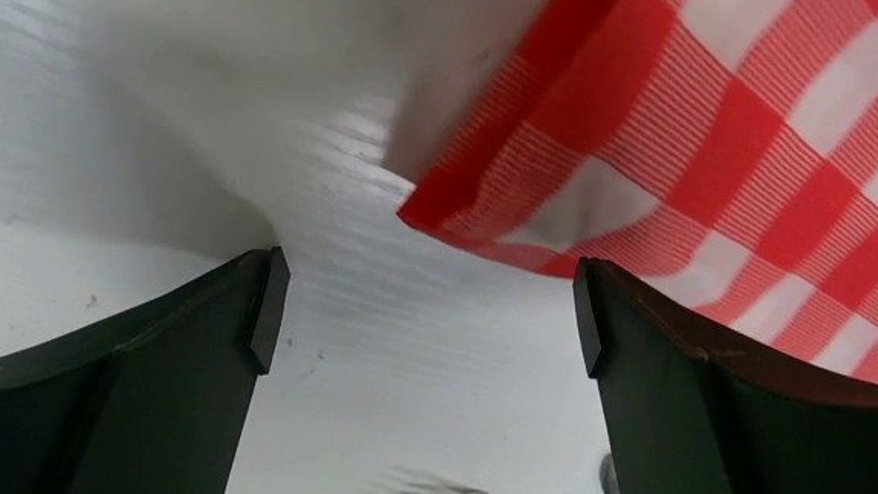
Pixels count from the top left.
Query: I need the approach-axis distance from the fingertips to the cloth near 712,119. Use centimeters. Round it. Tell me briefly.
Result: Roughly 2 centimetres ahead of the tips.
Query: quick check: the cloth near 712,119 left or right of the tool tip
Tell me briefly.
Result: Right for the cloth near 712,119.
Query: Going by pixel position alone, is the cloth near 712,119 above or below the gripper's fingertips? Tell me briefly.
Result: The cloth near 712,119 appears above the gripper's fingertips in the photo.
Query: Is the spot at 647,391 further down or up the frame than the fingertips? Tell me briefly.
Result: The spot at 647,391 is further down in the frame.
